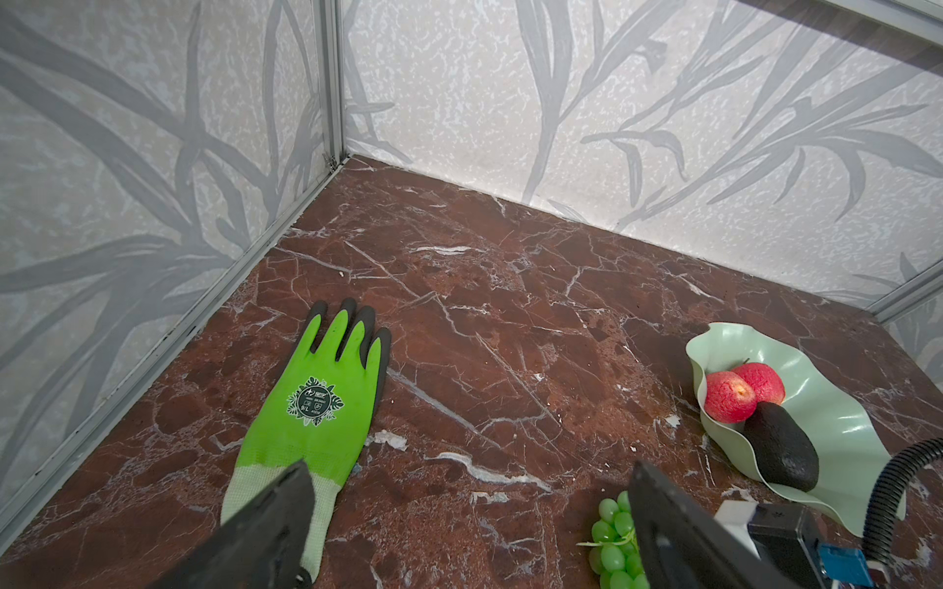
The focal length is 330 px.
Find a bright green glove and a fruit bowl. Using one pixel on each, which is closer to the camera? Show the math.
Bright green glove: pixel (316, 403), depth ≈ 30.6 cm
Fruit bowl: pixel (826, 408), depth ≈ 41.3 cm
Depths: 30.6 < 41.3
Closer to the camera: bright green glove
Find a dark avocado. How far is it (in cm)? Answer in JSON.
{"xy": [781, 452], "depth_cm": 35.2}
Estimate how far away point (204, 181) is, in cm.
38.7
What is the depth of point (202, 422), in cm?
28.9
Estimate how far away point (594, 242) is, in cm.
62.5
